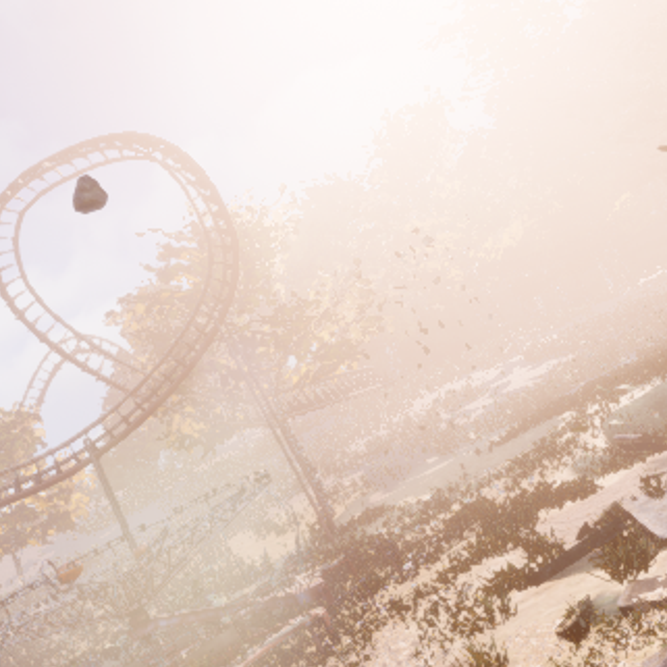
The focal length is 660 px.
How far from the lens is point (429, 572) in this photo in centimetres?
1607

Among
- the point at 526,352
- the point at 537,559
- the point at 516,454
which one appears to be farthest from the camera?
the point at 526,352

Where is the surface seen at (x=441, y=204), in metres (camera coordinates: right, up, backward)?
(9.66, 12.10, -62.76)

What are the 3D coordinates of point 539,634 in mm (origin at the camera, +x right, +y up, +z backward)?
(2769, -4145, -9825)

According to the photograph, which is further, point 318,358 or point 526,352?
point 526,352

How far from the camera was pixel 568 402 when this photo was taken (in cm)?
3038

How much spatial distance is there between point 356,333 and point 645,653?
111 feet

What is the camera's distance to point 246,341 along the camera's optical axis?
36.5m

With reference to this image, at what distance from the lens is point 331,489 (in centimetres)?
4488

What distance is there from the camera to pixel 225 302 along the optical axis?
3042cm

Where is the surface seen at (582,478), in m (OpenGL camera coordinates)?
(5.91, -3.48, -17.14)

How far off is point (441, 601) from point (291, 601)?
22.5ft

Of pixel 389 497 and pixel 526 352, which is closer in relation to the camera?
pixel 389 497

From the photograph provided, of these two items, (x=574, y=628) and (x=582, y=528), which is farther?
(x=582, y=528)

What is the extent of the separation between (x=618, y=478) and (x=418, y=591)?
19.6 feet

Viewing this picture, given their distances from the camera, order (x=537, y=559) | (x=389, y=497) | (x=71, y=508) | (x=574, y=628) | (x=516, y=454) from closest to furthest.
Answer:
(x=574, y=628) < (x=537, y=559) < (x=516, y=454) < (x=389, y=497) < (x=71, y=508)

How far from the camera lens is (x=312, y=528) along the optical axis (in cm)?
3284

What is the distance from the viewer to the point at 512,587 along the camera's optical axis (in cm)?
1246

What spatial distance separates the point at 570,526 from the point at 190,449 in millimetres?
29754

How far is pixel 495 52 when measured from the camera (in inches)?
2808

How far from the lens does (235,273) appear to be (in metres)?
30.5

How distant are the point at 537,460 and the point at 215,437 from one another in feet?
87.0

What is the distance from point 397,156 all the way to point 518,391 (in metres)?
29.2
